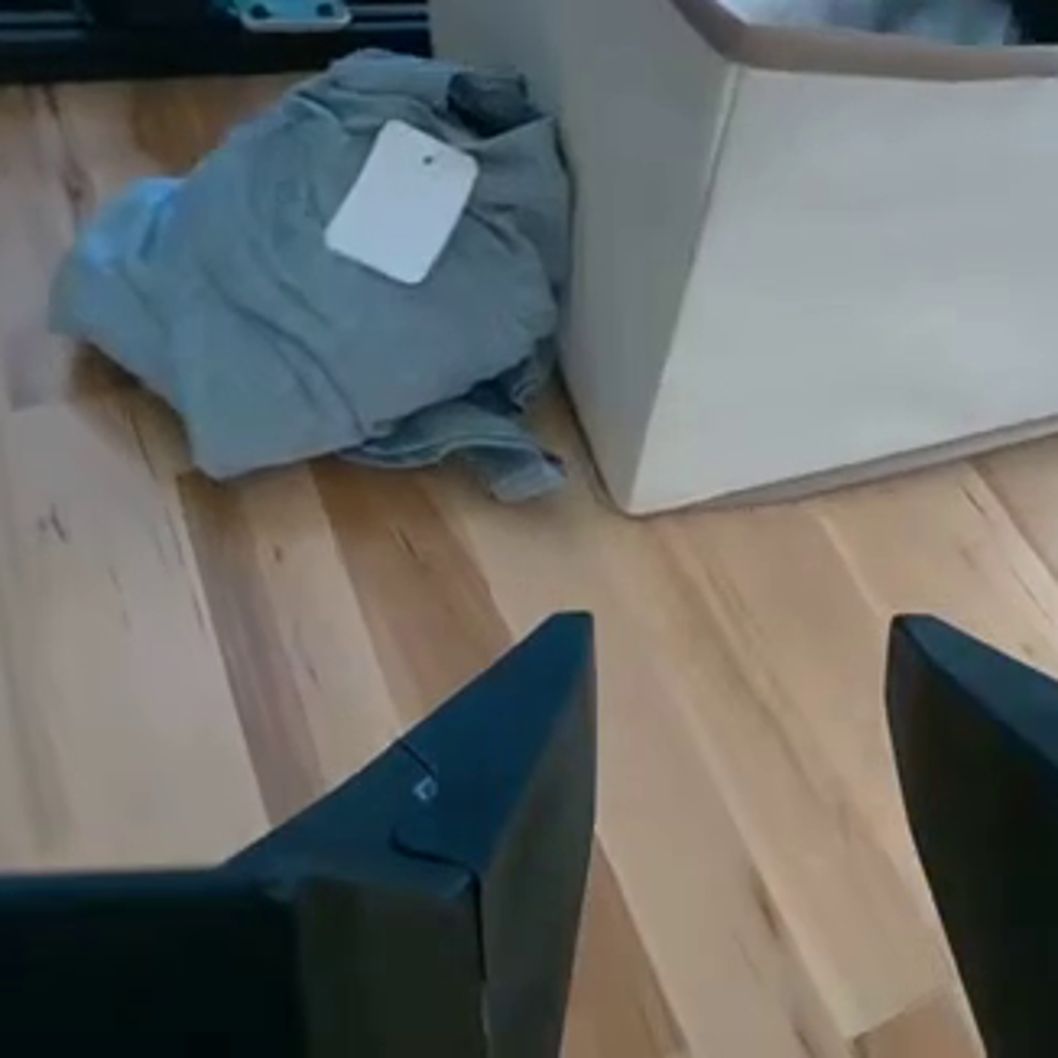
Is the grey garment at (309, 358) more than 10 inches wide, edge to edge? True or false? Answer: False.
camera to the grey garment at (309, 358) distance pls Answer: Approx. 0.335 metres.
